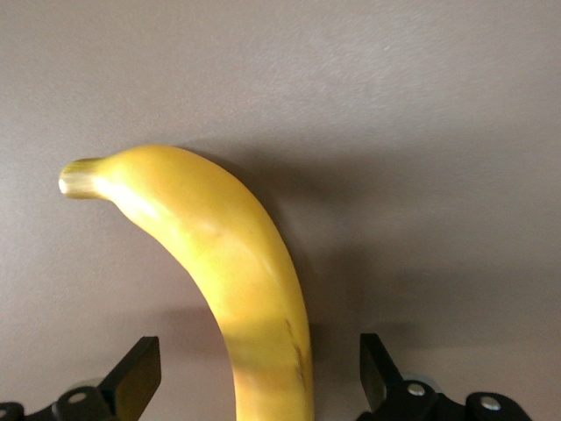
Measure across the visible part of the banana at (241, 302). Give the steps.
Physical size ≈ 11.9 cm
Edge pixels: (125, 151), (313, 396)
Size in pixels = √((313 − 125)² + (396 − 151)²) = 309 px
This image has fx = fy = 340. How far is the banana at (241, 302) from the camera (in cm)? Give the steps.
Distance = focal length × physical size / size in pixels = 340 × 11.9 / 309 = 13.1 cm
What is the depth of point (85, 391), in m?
0.105
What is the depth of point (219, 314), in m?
0.125
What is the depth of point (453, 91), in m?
0.127
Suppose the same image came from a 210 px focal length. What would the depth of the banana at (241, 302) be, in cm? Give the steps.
Distance = focal length × physical size / size in pixels = 210 × 11.9 / 309 = 8.1 cm
